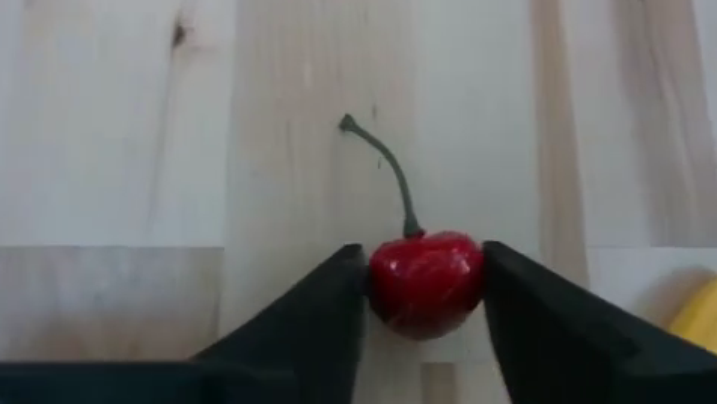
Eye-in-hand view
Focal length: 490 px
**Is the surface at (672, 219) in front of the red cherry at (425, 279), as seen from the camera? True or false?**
False

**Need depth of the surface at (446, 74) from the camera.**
The estimated depth of the surface at (446, 74) from the camera is 0.123m.

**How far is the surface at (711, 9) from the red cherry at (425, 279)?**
The distance separating the surface at (711, 9) and the red cherry at (425, 279) is roughly 0.126m.

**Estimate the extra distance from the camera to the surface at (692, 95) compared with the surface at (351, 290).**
The depth of the surface at (692, 95) exceeds that of the surface at (351, 290) by 0.047m.

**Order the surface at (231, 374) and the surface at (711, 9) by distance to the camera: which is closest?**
In the depth comparison of the surface at (231, 374) and the surface at (711, 9), the closer one is the surface at (231, 374).

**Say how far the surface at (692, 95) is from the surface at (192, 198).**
Measured point to point, the surface at (692, 95) and the surface at (192, 198) are 0.137m apart.

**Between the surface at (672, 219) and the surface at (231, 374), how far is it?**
The vector from the surface at (231, 374) to the surface at (672, 219) has a length of 0.129m.

